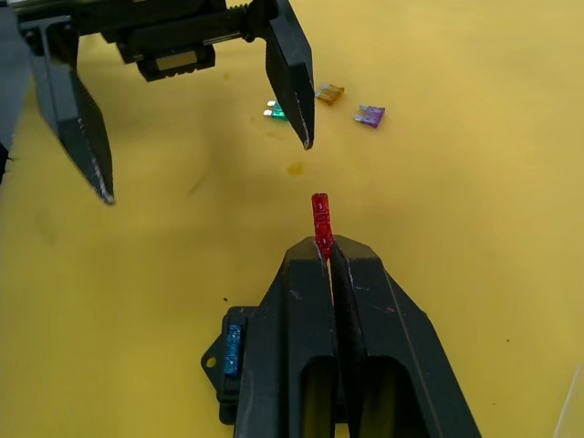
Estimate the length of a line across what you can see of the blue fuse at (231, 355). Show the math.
True size ≈ 1.9 cm
Opposite edges: (230, 375), (235, 325)
Size in pixels = √((235 − 230)² + (375 − 325)²) = 50 px
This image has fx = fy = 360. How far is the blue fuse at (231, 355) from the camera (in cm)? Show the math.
Depth = focal length × true size / size in pixels = 360 × 1.9 / 50 = 13.7 cm
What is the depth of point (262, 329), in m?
0.066
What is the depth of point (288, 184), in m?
0.225
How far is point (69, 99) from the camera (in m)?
0.129
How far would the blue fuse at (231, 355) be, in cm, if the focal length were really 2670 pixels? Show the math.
Depth = focal length × true size / size in pixels = 2670 × 1.9 / 50 = 101.5 cm
